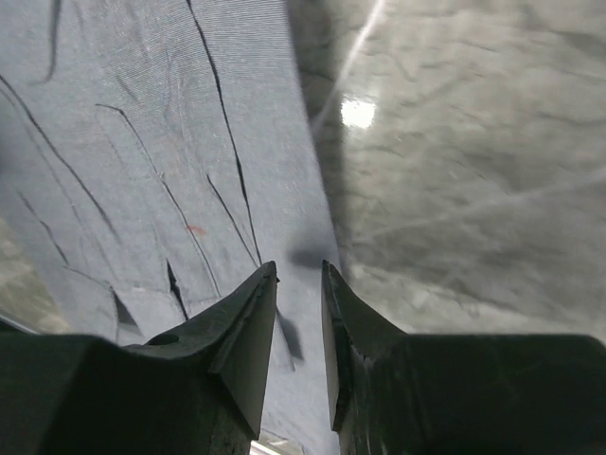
Query: Check whether the distance from the camera to the spot at pixel (515, 14) exceeds 5 cm.
Result: yes
Query: Measure the spot at pixel (540, 52) to the spot at pixel (290, 342), straight line.
Result: They're about 16.9 cm apart.
Query: What's the distance between the spot at pixel (515, 14) and the spot at pixel (411, 211)?
Result: Looks like 6.7 cm.
